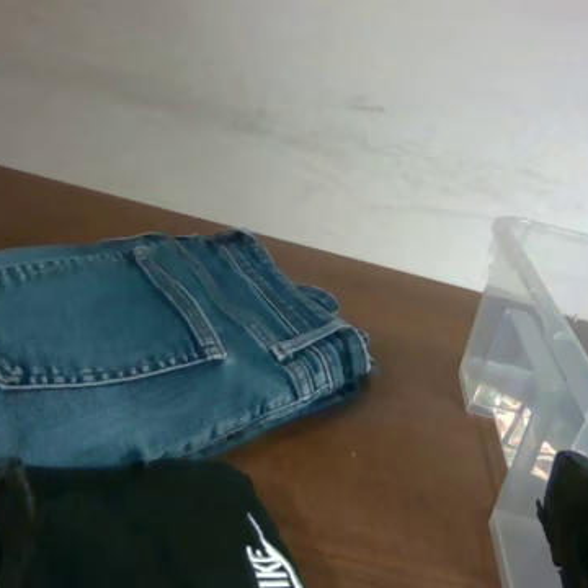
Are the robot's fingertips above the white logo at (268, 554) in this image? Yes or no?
Yes.
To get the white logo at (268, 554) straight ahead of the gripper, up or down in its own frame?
Shift down.
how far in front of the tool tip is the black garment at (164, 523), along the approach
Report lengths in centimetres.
Around 8.9 cm forward.
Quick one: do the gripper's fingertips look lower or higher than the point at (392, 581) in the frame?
In the frame, the gripper's fingertips appear higher than the point at (392, 581).
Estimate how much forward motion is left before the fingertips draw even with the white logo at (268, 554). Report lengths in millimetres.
Something like 88 mm.
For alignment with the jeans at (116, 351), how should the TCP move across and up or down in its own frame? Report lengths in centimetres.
Move 10.4 cm left and 9.4 cm down.
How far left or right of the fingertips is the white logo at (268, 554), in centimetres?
My estimate is 1.1 cm left.
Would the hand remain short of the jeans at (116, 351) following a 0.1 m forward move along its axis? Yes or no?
Yes.
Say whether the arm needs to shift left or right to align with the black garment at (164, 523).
Confirmed: left.
